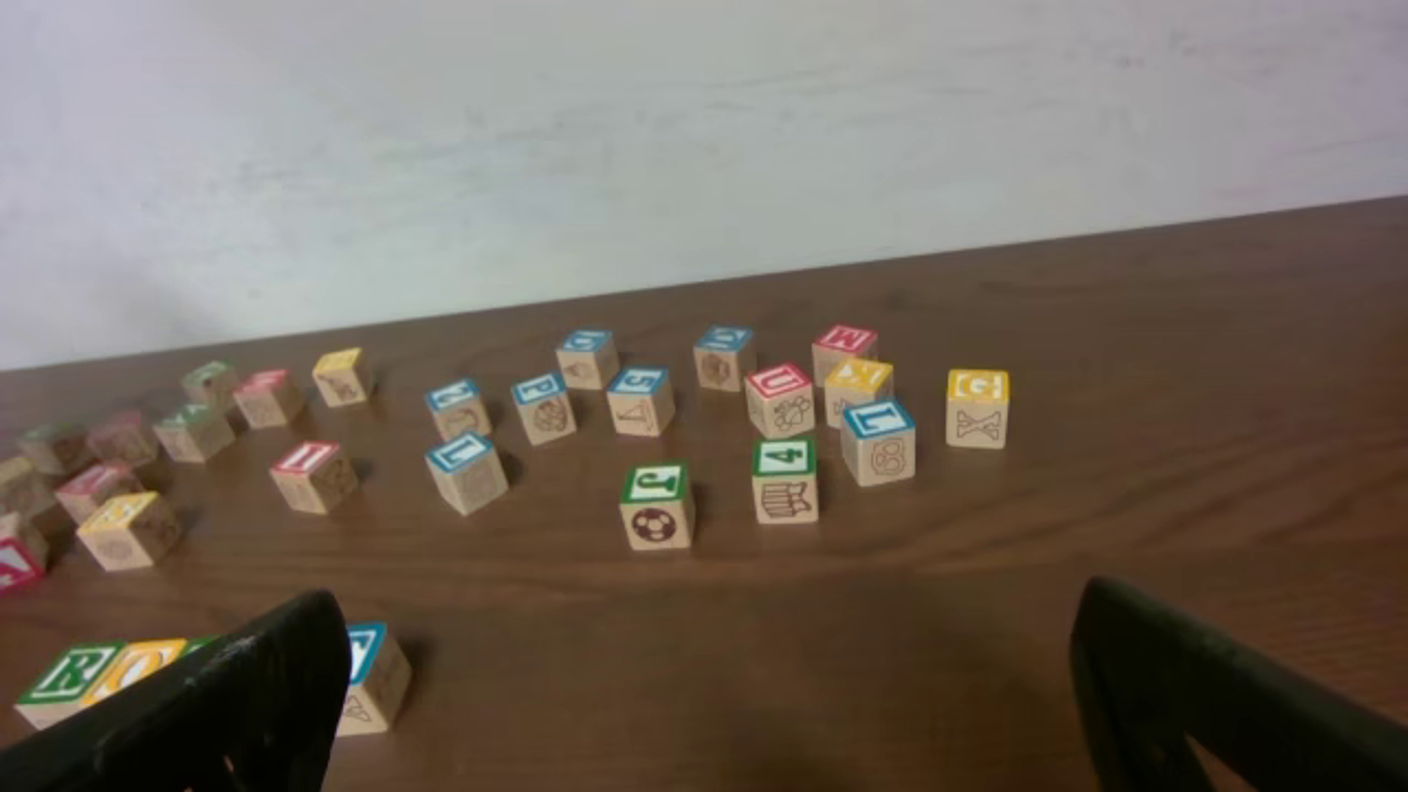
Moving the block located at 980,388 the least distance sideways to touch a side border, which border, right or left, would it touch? Right.
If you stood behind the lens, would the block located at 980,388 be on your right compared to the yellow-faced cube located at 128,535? Yes.
